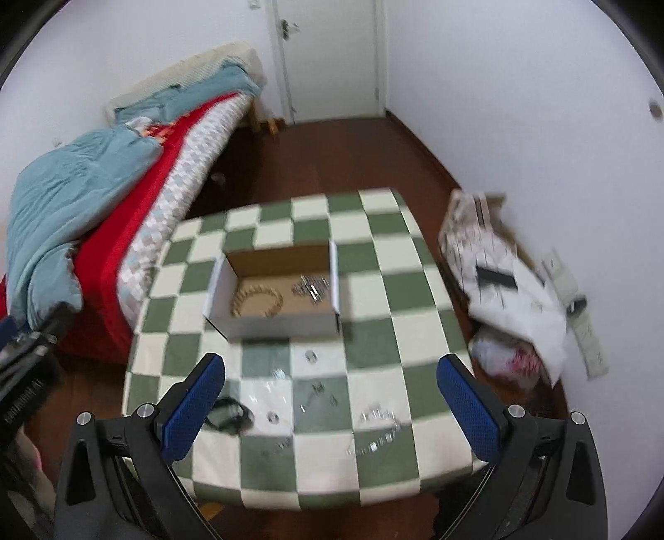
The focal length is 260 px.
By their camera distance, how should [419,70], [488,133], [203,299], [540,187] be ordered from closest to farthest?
[203,299] → [540,187] → [488,133] → [419,70]

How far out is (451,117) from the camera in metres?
1.042

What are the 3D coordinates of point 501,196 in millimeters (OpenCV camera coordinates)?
(615, -307, 731)

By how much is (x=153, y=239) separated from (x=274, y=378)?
0.491 meters

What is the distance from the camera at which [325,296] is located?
0.399 meters

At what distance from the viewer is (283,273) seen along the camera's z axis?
1.395 feet

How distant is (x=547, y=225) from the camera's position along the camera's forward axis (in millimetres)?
611

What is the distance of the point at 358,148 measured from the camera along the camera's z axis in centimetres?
160.3

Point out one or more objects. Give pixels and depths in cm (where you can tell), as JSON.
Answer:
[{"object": "black ring-shaped band", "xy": [228, 413]}, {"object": "open cardboard box", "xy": [286, 323], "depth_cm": 32.8}, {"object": "silver chain", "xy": [311, 287]}, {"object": "gold chain bracelet", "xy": [256, 300]}, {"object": "green-and-white checkered table", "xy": [373, 257], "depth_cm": 44.1}]

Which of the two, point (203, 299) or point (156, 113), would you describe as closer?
point (203, 299)

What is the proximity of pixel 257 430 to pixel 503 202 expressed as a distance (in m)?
1.004

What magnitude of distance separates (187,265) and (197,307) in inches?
4.55

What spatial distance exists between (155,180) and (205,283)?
527mm

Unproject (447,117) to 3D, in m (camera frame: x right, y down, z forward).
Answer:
(0.638, -0.900, 1.082)

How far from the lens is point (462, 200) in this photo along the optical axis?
2.380 ft

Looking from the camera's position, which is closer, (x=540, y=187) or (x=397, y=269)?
(x=397, y=269)

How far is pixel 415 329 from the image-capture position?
14.08 inches

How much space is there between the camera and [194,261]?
47.1 cm
